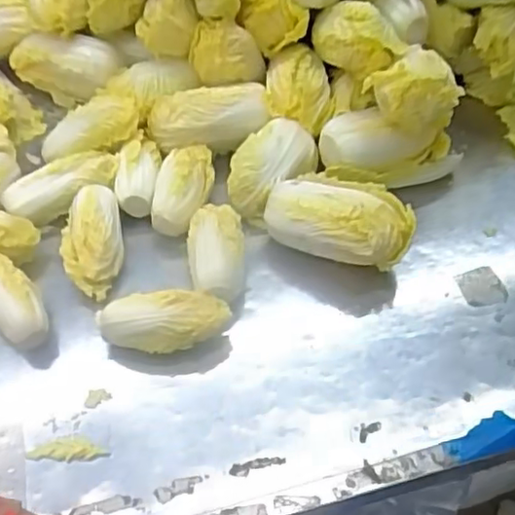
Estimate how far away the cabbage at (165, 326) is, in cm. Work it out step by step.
Endpoints: (99, 331), (232, 314)
Actual size ≈ 12.3 cm
Apparent size = sqrt((232 - 99)^2 + (331 - 314)^2) = 134 px
Focal length ≈ 630 px
Distance from the camera = focal length * actual size / apparent size = 630 * 12.3 / 134 = 57.8 cm
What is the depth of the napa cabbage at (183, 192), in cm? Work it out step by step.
Endpoints: (198, 145), (168, 236)
Actual size ≈ 10.1 cm
Apparent size = sqrt((198 - 168)^2 + (236 - 145)^2) = 96 px
Distance from the camera = focal length * actual size / apparent size = 630 * 10.1 / 96 = 66.3 cm
